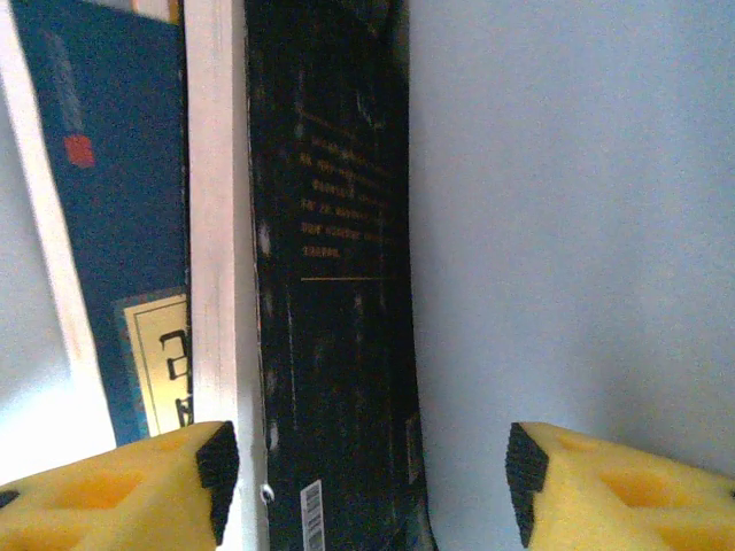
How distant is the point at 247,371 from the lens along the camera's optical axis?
4.05 inches

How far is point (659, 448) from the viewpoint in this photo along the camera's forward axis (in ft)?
0.294

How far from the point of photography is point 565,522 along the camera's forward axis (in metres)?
0.070

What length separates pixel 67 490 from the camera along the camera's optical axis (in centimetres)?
6.5

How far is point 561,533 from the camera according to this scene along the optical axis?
0.233 feet

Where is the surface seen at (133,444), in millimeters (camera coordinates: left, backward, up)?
(40, -78, -29)

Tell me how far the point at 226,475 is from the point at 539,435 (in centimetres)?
6.0

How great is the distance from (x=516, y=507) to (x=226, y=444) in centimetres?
5.9

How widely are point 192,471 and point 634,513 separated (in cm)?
6.5

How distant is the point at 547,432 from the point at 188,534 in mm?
64

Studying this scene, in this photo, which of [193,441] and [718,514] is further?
[193,441]

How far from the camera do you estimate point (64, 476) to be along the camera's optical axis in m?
0.068

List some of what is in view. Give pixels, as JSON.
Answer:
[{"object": "black book", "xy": [333, 287]}, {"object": "blue book", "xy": [115, 195]}]

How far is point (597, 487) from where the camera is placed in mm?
65

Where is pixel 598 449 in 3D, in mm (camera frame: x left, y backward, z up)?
(-40, -76, -29)

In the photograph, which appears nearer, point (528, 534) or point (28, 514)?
point (28, 514)

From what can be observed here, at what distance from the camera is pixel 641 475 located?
0.071 meters
